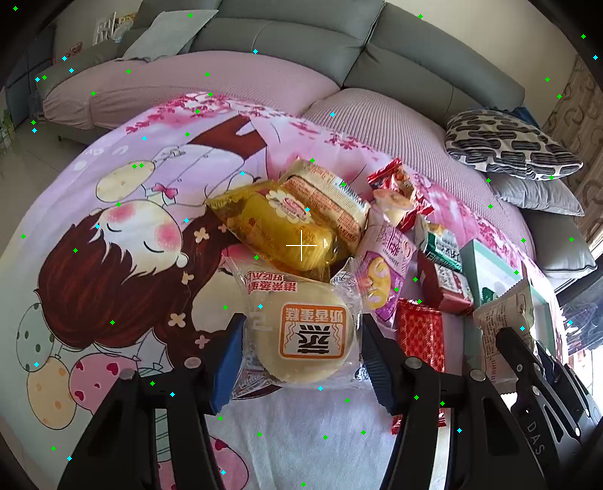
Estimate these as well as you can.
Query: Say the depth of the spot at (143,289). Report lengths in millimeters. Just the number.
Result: 145
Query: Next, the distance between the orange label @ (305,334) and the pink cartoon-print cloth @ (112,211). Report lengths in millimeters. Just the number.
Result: 202
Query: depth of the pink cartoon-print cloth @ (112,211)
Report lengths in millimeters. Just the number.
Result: 159
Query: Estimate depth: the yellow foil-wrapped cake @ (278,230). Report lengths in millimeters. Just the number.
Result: 157
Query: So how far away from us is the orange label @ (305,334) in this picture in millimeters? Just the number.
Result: 99
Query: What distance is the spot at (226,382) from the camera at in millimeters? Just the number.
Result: 75
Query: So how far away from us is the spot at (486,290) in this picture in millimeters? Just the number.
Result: 225
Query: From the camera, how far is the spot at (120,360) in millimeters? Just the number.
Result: 113
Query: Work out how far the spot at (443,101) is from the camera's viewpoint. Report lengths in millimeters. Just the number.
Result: 617
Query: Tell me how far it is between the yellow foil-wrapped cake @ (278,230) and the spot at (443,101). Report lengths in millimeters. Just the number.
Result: 944
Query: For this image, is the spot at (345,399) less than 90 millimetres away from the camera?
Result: no
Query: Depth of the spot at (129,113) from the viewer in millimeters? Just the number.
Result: 421
